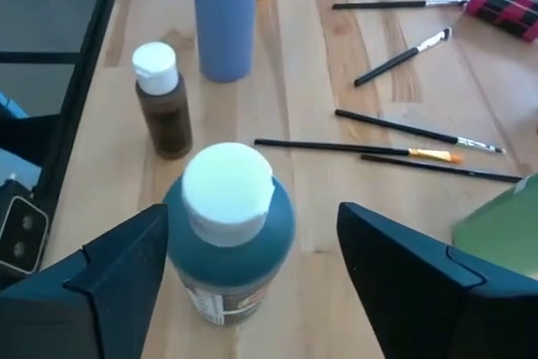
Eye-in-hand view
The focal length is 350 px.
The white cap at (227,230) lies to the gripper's left.
